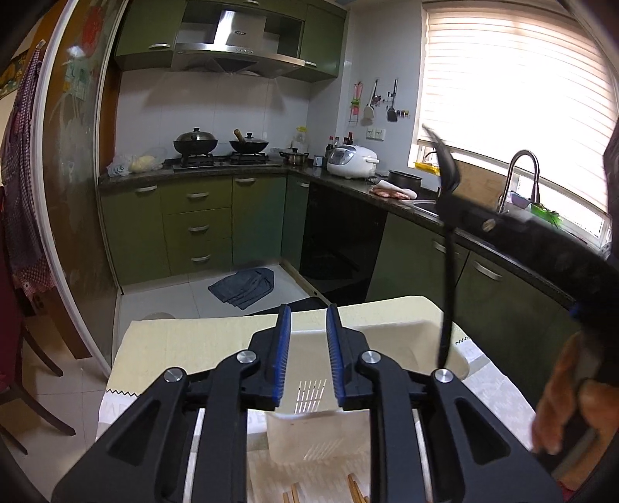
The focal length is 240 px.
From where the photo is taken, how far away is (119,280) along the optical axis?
1.25 metres

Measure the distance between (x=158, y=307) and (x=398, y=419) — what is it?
5.352ft

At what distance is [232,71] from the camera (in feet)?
4.61

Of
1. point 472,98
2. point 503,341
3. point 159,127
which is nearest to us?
point 503,341

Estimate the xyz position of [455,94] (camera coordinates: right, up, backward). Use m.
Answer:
(0.911, 0.985, -1.010)

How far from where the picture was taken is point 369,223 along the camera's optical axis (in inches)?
42.54

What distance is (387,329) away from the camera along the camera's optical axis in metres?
0.16

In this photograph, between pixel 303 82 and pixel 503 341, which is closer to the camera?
pixel 503 341

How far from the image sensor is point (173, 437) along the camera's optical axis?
0.04 m

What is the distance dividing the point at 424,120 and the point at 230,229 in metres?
1.51

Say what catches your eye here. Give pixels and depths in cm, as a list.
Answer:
- white bin [391,341]: 16.6 cm

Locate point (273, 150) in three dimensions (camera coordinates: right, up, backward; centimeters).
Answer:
(-30.7, 92.8, -197.7)

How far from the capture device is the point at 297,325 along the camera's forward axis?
37.7cm

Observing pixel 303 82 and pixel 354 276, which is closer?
pixel 354 276

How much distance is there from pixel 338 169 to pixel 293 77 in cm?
120.9

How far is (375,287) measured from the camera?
1123mm

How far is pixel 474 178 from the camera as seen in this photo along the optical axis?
104.3 centimetres

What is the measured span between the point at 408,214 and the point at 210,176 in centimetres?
114.6
